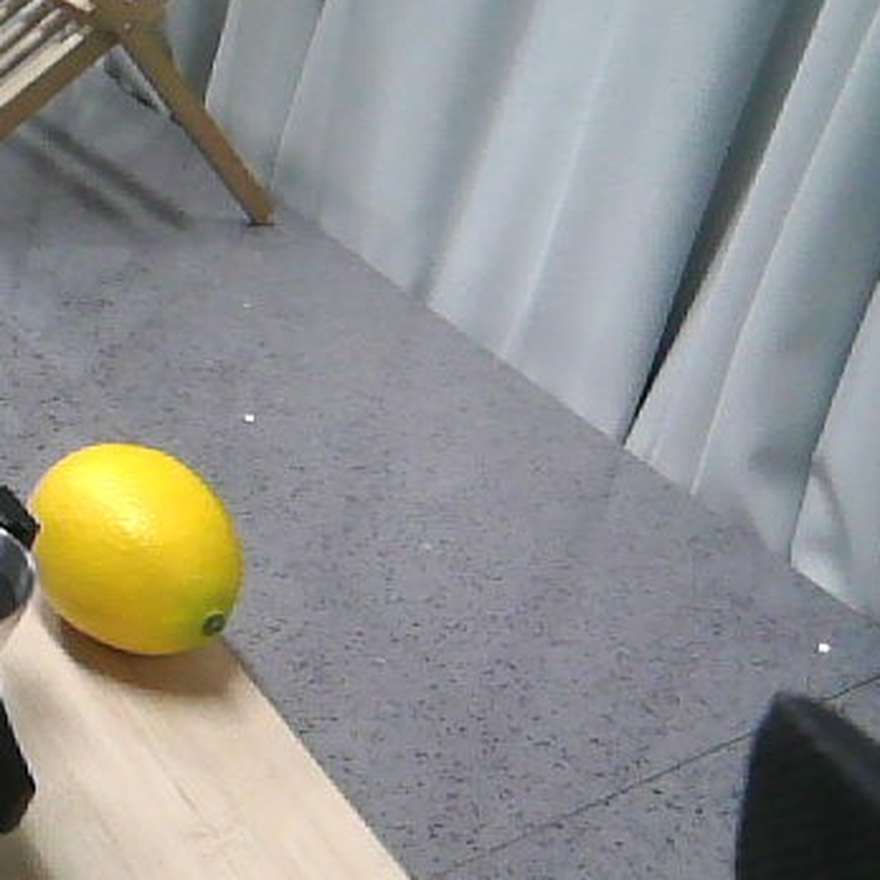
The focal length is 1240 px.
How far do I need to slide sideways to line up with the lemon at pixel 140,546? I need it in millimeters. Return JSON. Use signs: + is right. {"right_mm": -72}
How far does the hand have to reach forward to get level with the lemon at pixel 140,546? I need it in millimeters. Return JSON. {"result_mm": 264}
